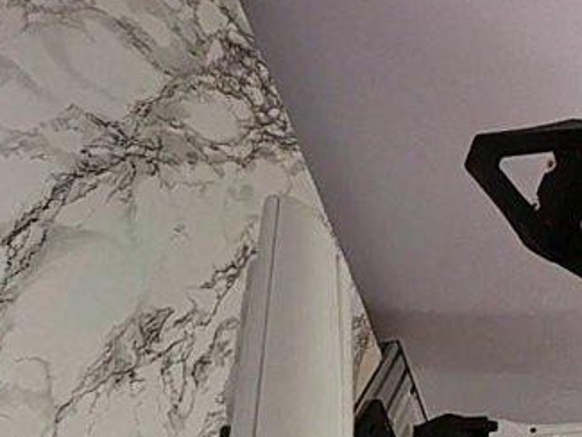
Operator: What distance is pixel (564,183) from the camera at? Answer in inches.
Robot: Around 9.9 inches.
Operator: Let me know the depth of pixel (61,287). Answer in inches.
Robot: Roughly 14.2 inches.
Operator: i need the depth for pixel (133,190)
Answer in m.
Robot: 0.441 meters, roughly.
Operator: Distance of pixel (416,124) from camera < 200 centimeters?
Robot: yes
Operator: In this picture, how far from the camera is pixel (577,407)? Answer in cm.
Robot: 69.1 centimeters, roughly.
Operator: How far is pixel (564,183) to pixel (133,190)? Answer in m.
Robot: Close to 0.306 meters.
